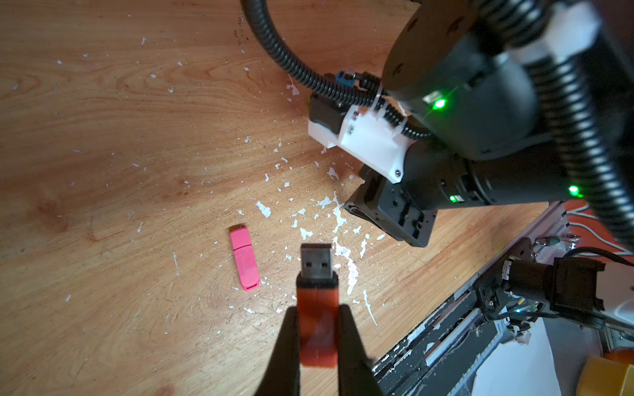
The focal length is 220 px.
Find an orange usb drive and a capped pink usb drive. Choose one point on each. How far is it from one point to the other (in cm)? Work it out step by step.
Orange usb drive: pixel (317, 295), depth ≈ 8.1 cm
Capped pink usb drive: pixel (244, 258), depth ≈ 22.5 cm
Gap across the image ≈ 8.1 cm
Depth gap = 22.5 - 8.1 = 14.4 cm
Distance = sqrt(gap across the image^2 + depth gap^2) = sqrt(8.1^2 + 14.4^2) = 16.5 cm
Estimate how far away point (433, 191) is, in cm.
18.0
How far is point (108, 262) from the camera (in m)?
0.188
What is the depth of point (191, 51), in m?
0.227
